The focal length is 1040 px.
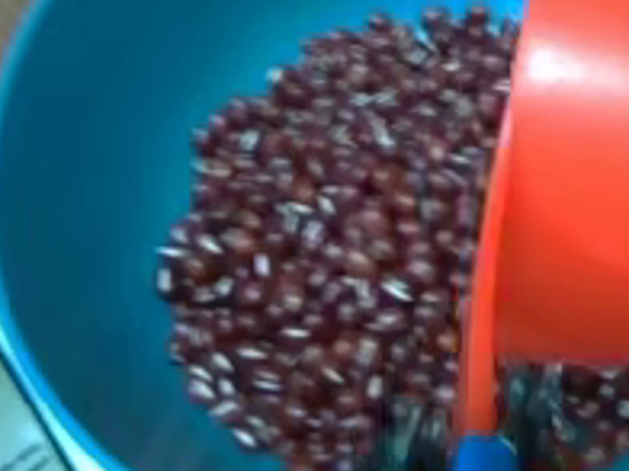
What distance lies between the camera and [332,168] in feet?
0.795

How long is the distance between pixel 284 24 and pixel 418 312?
9.0 centimetres

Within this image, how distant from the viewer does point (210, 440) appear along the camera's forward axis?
0.211 meters

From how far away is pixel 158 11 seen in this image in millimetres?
243

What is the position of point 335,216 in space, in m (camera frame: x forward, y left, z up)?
(0.234, -0.005, 0.005)

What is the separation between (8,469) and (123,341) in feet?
0.242

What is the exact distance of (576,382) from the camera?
0.697ft

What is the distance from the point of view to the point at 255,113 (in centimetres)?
26.3

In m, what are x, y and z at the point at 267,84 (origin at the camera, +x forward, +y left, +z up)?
(0.269, 0.011, 0.039)

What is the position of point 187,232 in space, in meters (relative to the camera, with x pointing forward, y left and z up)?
(0.247, 0.027, 0.001)

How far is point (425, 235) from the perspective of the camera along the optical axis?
0.741 ft

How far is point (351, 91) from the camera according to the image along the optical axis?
261 mm

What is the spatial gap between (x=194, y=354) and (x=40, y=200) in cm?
4.4

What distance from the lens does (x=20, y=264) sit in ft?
0.658

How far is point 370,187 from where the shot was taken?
0.777 ft

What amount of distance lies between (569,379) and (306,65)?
106mm
